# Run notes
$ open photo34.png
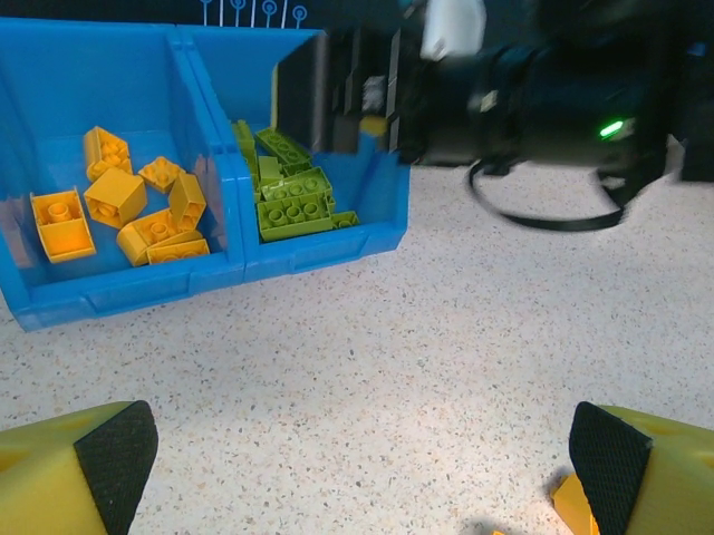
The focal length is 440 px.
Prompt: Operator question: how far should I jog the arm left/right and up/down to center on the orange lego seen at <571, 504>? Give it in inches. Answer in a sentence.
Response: Shift it 6.3 inches to the right and 9.4 inches down.

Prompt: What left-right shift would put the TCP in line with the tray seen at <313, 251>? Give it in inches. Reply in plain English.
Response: Roughly 1.7 inches to the left for the tray seen at <313, 251>.

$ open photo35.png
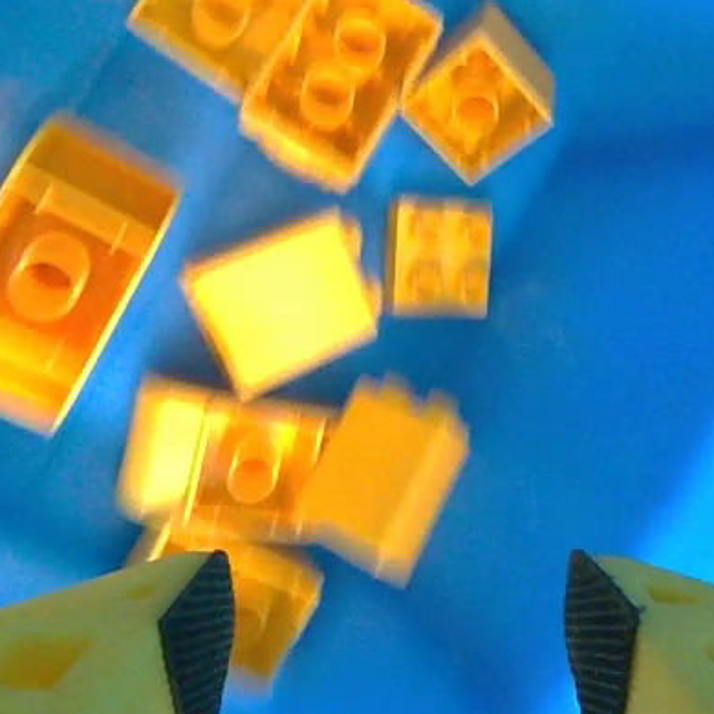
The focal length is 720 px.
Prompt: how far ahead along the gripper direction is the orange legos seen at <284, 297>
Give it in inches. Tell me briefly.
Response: Something like 3.5 inches.

